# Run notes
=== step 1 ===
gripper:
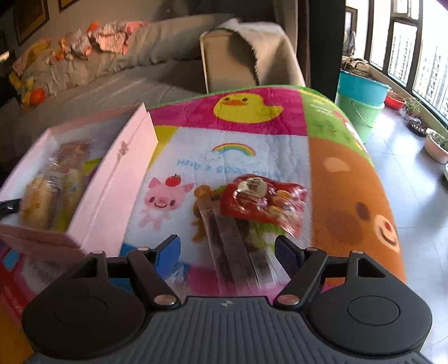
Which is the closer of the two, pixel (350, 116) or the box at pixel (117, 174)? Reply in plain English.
From the camera's viewpoint, the closer of pixel (350, 116) and the box at pixel (117, 174) is the box at pixel (117, 174).
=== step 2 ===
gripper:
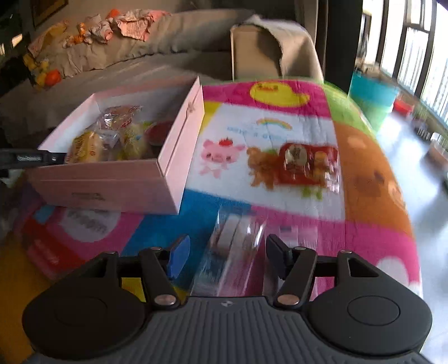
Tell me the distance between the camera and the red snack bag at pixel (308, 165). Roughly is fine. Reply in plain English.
The depth of the red snack bag at pixel (308, 165) is 23 centimetres.
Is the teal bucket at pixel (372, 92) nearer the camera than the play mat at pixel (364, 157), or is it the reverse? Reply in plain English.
Of the teal bucket at pixel (372, 92) and the play mat at pixel (364, 157), the one in front from the camera's view is the play mat.
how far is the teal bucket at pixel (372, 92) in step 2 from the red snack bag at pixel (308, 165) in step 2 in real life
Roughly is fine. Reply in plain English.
The straight-line distance between the red snack bag at pixel (308, 165) in step 2 and the teal bucket at pixel (372, 92) in step 2 is 117 centimetres.
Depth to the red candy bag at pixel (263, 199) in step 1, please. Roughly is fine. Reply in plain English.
Along the camera's viewing axis, the red candy bag at pixel (263, 199) in step 1 is 19 centimetres out.
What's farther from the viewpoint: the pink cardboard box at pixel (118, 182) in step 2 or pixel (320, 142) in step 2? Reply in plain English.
Comparing how far the pink cardboard box at pixel (118, 182) in step 2 and pixel (320, 142) in step 2 are from the camera, the farther is pixel (320, 142) in step 2.
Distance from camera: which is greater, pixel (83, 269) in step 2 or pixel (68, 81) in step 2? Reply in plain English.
When pixel (83, 269) in step 2 and pixel (68, 81) in step 2 are compared by camera distance, the farther is pixel (68, 81) in step 2.
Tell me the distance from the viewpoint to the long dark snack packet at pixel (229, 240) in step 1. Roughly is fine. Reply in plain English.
The camera is separated from the long dark snack packet at pixel (229, 240) in step 1 by 18 centimetres.
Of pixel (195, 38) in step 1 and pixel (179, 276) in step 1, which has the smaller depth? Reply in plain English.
In the comparison between pixel (195, 38) in step 1 and pixel (179, 276) in step 1, the closer to the camera is pixel (179, 276) in step 1.
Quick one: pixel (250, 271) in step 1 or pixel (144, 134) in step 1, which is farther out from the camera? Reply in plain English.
Of the pair pixel (144, 134) in step 1 and pixel (250, 271) in step 1, the one farther out is pixel (144, 134) in step 1.
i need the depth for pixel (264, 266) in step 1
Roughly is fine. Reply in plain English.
Looking through the camera, pixel (264, 266) in step 1 is about 16 centimetres away.
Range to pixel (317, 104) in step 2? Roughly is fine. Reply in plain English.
The distance between the lens and pixel (317, 104) in step 2 is 35 centimetres.
